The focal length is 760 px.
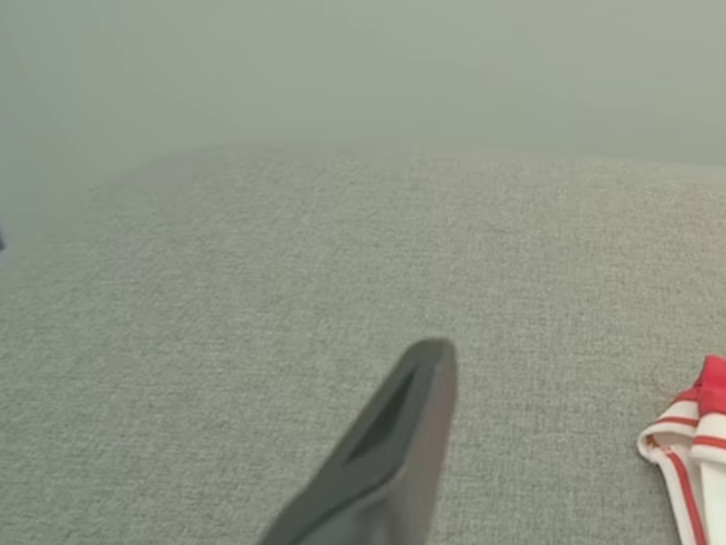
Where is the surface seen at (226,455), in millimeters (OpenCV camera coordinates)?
(-43, 61, 272)

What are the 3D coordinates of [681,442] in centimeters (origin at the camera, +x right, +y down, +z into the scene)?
(10.5, 5.7, 23.4)

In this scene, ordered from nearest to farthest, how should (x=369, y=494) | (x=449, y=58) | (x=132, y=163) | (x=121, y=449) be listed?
1. (x=369, y=494)
2. (x=121, y=449)
3. (x=449, y=58)
4. (x=132, y=163)

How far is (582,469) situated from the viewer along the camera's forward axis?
24.1cm

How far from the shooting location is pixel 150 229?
0.435 metres

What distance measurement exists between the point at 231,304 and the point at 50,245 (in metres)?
0.137

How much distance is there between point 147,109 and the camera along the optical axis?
2.959 feet

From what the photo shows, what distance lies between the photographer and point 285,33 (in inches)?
32.32

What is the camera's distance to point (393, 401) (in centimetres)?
9.4

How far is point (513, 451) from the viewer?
0.827 ft

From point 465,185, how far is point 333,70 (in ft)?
1.372

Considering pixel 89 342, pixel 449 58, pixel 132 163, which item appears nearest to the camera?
pixel 89 342

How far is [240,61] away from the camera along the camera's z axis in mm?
847

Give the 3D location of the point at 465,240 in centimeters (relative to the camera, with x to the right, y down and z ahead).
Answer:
(5.1, -1.7, 38.0)

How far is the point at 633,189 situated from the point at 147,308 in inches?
10.34

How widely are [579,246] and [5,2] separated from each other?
72.8 cm

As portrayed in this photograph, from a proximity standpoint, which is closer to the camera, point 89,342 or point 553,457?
point 553,457

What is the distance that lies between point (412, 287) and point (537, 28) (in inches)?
19.51

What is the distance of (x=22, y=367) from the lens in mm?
337

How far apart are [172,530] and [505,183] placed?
27.3cm

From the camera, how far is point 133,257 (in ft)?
1.335

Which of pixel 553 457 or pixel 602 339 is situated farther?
pixel 602 339
